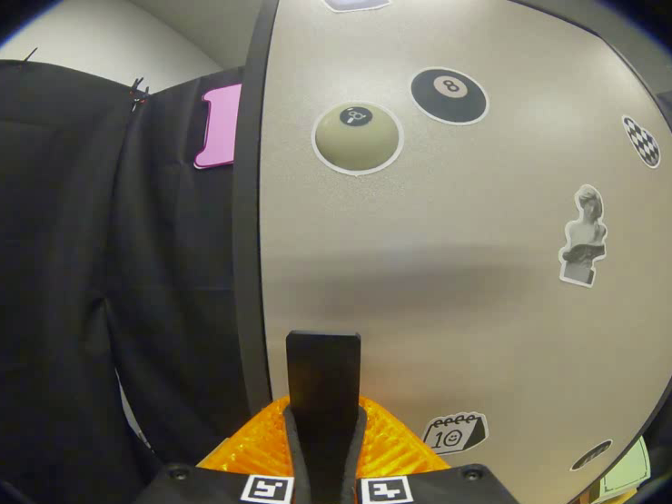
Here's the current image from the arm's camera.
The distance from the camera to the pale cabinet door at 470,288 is 13.3 centimeters.
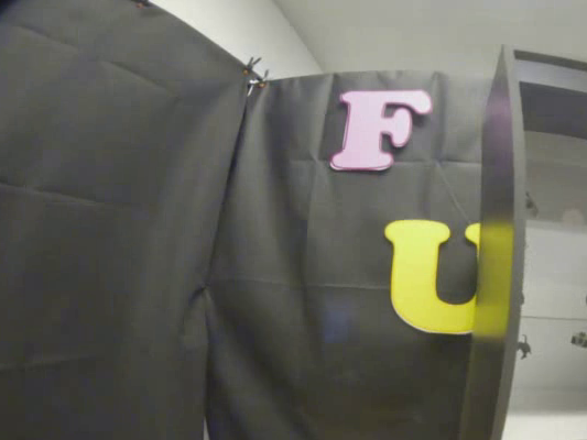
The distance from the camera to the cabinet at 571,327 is 51.0 centimeters.
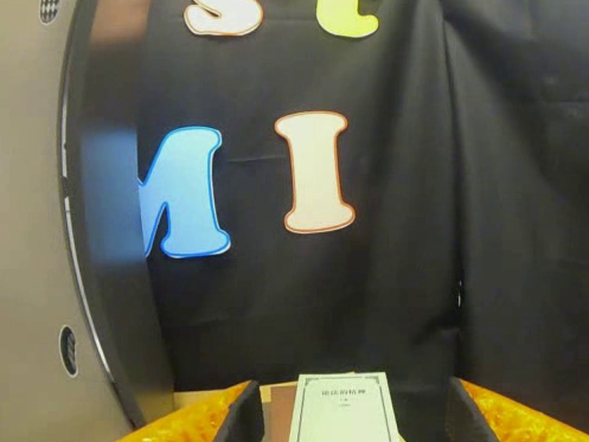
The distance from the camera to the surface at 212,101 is 79.0 centimeters.
